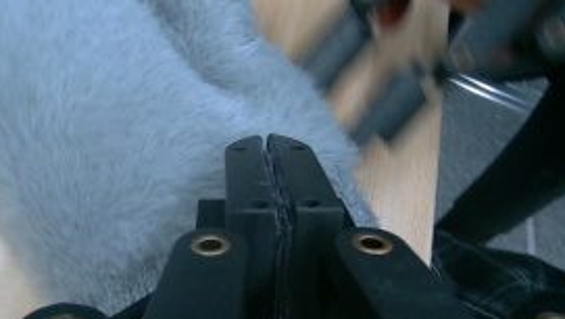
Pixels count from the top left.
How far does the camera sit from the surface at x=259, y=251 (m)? Its depth is about 0.083m.
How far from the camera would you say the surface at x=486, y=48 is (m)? Somewhere near 0.133m.
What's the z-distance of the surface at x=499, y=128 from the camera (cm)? Maybe 111.3cm.
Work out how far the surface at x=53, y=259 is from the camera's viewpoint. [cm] Maybe 11.8cm.
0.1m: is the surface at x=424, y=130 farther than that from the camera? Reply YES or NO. YES
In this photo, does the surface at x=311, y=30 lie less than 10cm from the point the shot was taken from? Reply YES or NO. NO
